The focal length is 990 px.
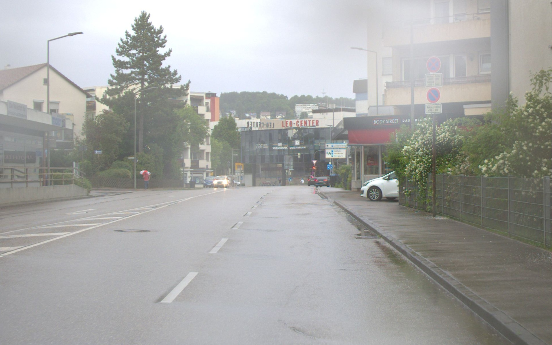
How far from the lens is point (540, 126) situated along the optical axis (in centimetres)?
1652

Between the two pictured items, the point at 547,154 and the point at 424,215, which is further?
the point at 424,215

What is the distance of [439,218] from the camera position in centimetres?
2437

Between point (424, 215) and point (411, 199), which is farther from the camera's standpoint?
point (411, 199)

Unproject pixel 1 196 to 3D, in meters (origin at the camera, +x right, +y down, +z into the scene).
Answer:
(-10.59, 1.07, 38.30)

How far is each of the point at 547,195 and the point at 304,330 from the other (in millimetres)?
9282

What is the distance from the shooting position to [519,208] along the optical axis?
17631mm

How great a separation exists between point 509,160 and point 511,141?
11.2 ft

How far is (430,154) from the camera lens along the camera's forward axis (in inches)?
1109

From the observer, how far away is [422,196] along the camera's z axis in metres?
31.1

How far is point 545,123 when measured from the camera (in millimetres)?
16530

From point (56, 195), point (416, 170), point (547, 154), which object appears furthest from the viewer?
point (56, 195)

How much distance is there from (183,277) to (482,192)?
10.2m

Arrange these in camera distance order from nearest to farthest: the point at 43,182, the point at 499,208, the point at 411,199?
the point at 499,208 → the point at 411,199 → the point at 43,182

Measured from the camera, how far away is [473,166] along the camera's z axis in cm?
2416

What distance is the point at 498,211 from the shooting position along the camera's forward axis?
19.5 metres

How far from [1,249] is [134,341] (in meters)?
7.95

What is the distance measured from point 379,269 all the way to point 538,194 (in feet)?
13.3

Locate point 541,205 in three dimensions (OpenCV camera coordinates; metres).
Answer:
(4.39, 0.60, 16.21)

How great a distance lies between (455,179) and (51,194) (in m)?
25.9

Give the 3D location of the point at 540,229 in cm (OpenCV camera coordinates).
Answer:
(433, 97, 1600)

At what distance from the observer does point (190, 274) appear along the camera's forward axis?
13.0 meters

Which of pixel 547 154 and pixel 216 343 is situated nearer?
pixel 216 343
